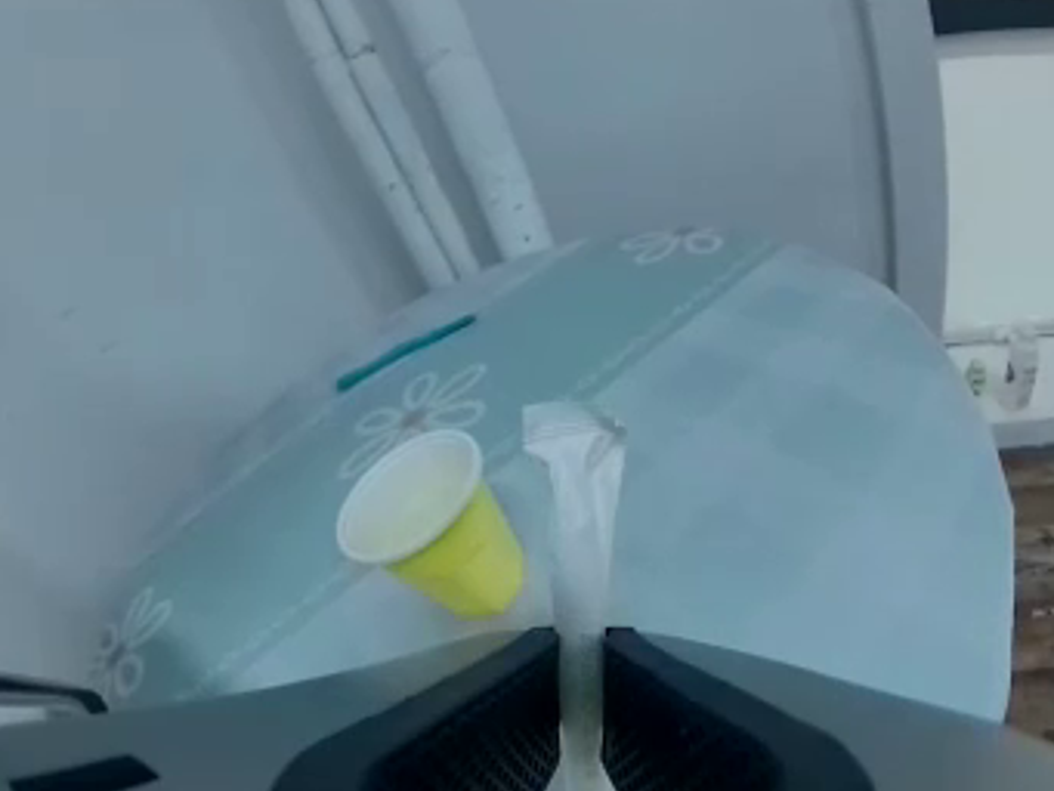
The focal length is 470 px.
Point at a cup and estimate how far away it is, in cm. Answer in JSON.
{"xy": [471, 551], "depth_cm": 19.3}
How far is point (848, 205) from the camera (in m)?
0.694
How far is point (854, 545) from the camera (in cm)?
18.2
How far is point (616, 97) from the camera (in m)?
0.670
